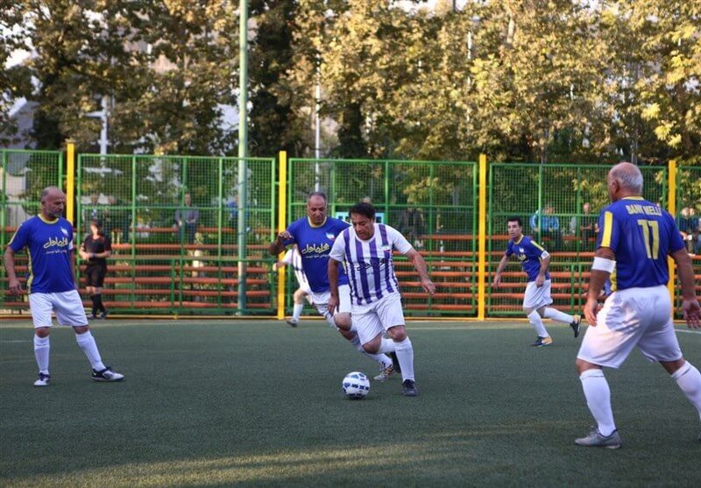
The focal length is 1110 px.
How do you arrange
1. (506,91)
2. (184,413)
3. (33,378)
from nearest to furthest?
(184,413)
(33,378)
(506,91)

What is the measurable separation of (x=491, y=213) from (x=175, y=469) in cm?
1692

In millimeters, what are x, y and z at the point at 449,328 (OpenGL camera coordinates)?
(1790, -1543, -20094)

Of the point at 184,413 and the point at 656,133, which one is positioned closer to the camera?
the point at 184,413

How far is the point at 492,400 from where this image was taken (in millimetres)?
9859

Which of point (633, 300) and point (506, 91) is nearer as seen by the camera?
point (633, 300)

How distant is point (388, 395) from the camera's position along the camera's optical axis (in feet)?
33.6

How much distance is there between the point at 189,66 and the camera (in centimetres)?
2948

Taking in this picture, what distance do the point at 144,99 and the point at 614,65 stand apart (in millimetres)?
11958

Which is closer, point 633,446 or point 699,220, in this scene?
point 633,446

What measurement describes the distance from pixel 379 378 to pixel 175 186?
1220 centimetres

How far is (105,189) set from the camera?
22.6 metres

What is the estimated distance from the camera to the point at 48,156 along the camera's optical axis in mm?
22500

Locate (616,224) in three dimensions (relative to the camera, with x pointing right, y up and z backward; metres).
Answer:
(1.75, 0.13, -7.30)

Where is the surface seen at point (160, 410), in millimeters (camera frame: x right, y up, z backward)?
(-1584, -1390, -9242)

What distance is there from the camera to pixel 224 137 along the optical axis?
30.7 metres

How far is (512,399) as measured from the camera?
9.92 metres

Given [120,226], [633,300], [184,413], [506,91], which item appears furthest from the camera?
[506,91]

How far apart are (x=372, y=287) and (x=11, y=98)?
73.8 ft

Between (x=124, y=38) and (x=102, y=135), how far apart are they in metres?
5.12

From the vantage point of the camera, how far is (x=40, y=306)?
444 inches

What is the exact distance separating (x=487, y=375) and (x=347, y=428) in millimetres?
4118

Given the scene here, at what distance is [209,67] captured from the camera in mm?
28719
